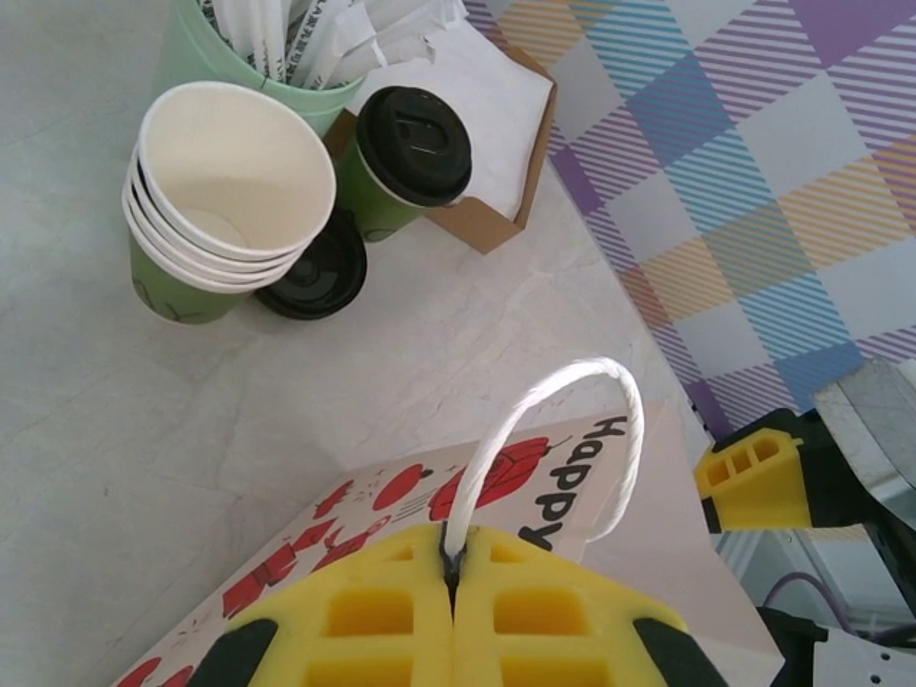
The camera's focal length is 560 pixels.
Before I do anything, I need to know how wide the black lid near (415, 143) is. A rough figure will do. 86 mm
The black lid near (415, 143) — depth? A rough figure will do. 374 mm
